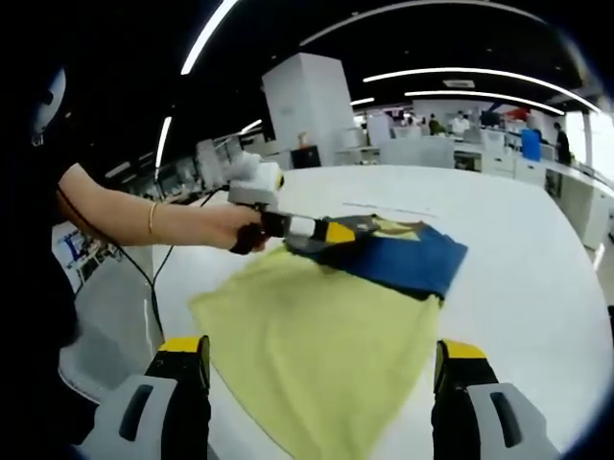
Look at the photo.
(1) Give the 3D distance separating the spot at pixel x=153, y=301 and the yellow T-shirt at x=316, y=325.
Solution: Straight line: 40.7 centimeters.
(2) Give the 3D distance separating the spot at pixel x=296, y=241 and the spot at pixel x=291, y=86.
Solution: Straight line: 325.1 centimeters.
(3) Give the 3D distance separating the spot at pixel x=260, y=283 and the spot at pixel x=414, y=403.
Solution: Straight line: 29.4 centimeters.
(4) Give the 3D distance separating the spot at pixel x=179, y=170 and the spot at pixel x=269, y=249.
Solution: Straight line: 548.3 centimeters.
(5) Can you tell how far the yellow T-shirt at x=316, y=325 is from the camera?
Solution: 24.0 centimeters or so.
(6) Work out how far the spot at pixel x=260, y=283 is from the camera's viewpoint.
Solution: The spot at pixel x=260, y=283 sits about 33.9 centimeters away.
